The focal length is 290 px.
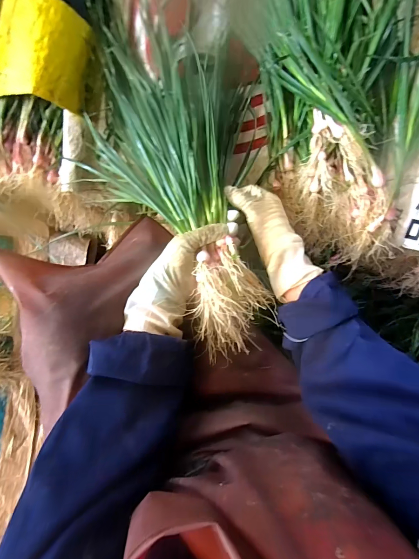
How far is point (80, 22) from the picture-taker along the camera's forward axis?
425mm

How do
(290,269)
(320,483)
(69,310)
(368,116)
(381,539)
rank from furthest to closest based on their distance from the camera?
(368,116)
(290,269)
(69,310)
(320,483)
(381,539)

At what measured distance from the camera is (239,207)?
0.404m

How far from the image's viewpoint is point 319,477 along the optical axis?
243 millimetres

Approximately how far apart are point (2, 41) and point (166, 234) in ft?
1.158

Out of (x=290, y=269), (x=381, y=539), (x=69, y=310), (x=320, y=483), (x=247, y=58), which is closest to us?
(x=381, y=539)

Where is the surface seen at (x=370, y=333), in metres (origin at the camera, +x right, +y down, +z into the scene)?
(0.185, 0.062, 0.338)

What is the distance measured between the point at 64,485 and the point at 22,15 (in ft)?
1.872

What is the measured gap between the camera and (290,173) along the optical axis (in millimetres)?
495

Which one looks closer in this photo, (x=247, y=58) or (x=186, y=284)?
(x=186, y=284)

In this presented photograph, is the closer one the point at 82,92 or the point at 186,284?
the point at 186,284

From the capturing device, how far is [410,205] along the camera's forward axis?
18.33 inches

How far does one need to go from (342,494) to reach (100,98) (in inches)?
23.05

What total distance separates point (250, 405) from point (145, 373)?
0.565 ft

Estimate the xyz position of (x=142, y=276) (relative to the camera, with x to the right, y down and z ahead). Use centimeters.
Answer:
(-8.4, -0.3, 36.8)

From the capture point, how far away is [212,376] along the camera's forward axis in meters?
0.389

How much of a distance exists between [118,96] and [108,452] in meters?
0.454

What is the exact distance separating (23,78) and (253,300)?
45.3cm

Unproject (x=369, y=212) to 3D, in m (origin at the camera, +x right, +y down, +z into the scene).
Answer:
(0.246, -0.103, 0.452)

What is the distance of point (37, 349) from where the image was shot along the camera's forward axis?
12.41 inches

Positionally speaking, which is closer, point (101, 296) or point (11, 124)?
point (101, 296)

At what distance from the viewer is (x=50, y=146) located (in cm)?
50.3

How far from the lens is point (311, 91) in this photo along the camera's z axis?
16.62 inches
